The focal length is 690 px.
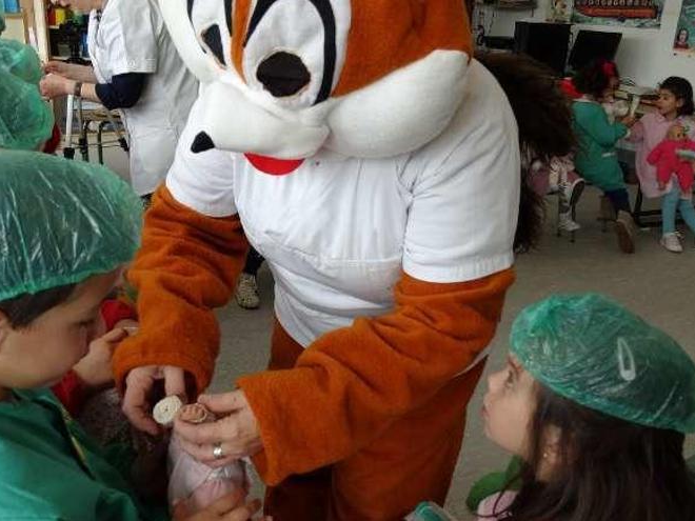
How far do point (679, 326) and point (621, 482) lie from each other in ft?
7.51

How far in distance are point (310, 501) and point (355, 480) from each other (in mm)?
212

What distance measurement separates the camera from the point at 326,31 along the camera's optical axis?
2.28 feet

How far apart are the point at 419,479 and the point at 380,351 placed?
1.03 ft

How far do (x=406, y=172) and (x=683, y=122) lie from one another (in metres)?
4.01

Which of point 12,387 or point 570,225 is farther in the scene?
point 570,225

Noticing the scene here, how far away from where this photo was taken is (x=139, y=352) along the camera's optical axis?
2.95ft

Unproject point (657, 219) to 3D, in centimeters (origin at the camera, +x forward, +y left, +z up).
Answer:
(441, -197, 26)

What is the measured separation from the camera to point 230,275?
3.53ft

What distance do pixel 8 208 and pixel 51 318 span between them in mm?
123

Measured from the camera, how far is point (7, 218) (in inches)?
25.9

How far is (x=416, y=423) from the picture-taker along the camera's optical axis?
3.23 ft

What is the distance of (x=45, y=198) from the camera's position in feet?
2.24

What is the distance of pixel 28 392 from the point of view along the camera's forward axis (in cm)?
81

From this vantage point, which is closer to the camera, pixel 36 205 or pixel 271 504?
pixel 36 205

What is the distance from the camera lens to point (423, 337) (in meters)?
0.82

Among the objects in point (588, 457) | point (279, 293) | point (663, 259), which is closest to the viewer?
point (588, 457)

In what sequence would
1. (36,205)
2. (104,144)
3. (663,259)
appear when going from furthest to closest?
1. (104,144)
2. (663,259)
3. (36,205)

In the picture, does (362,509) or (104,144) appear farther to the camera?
(104,144)

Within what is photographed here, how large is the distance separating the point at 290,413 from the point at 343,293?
24 cm

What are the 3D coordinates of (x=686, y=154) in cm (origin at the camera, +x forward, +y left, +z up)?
(397, -194, 61)

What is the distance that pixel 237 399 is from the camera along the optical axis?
0.81 meters

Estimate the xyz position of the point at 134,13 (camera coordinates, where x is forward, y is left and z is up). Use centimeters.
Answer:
(242, 75, 87)
